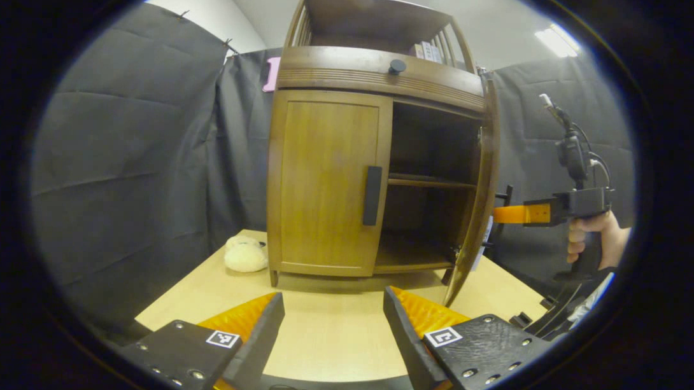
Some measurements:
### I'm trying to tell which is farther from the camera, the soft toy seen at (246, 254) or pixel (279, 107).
the soft toy seen at (246, 254)

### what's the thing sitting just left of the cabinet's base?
It's a fluffy, cream-coloured rounded object that looks like a soft toy.

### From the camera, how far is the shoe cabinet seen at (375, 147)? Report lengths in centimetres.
47.2 cm

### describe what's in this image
A fisheye view of a brown wooden cabinet with its right door open on a pale wood surface, with dark curtains behind, gripper jaws in front, and a hand holding a black device with an orange tip on the right.

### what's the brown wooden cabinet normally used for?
It's used for storing things on shelves behind its doors.

